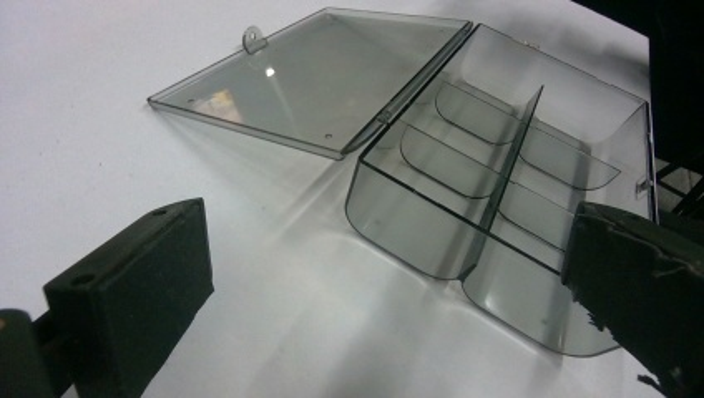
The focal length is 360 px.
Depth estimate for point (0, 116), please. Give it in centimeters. 17.3cm
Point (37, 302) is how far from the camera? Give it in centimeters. 12.8cm
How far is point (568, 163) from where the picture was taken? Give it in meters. 0.223m
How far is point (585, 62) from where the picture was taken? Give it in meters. 0.360m
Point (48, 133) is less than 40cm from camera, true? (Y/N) Y
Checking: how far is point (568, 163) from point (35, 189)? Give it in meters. 0.281m
